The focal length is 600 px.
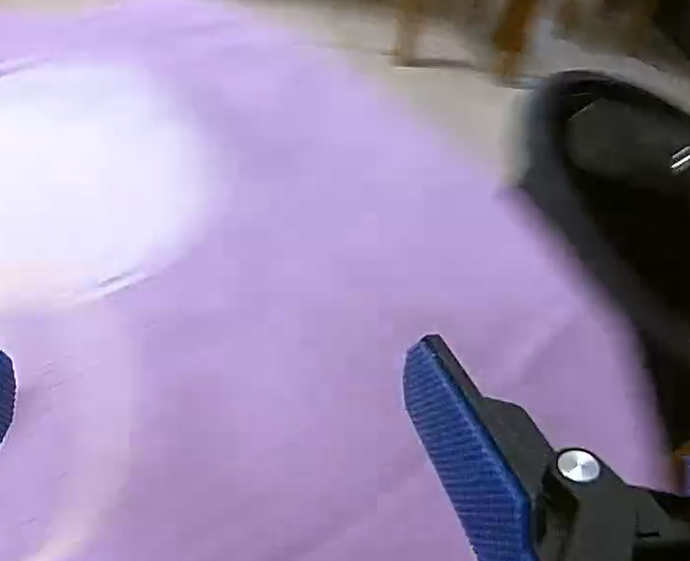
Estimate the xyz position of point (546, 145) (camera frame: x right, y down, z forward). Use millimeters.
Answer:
(120, -74, 332)

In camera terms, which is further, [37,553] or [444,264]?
[444,264]

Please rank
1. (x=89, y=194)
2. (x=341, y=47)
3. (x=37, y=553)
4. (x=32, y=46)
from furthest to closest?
1. (x=341, y=47)
2. (x=32, y=46)
3. (x=89, y=194)
4. (x=37, y=553)

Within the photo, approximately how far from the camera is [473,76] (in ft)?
6.287

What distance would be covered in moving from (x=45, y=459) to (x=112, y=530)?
0.033 m

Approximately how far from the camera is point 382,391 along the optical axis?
0.698ft

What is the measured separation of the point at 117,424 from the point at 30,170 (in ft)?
0.430

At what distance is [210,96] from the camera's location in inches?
11.46

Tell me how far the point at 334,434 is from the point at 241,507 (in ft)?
0.131

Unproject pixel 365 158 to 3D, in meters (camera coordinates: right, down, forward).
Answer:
(0.011, -0.059, 0.290)

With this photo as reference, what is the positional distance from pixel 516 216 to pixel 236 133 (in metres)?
0.145

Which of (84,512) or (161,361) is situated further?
(161,361)

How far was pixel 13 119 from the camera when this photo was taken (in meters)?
0.254

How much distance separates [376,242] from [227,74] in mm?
129

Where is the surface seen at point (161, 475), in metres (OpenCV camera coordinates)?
(-0.055, 0.063, 0.177)

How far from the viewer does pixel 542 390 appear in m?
0.229

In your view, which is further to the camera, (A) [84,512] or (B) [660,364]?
(B) [660,364]

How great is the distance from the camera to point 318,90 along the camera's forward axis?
1.032ft

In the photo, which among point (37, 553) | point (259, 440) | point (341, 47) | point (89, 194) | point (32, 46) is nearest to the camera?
point (37, 553)

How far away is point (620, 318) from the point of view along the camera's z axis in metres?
0.267

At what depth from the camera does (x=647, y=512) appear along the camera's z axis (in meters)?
0.077

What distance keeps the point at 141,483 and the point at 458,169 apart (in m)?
0.213

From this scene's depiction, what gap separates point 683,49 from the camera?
2738mm
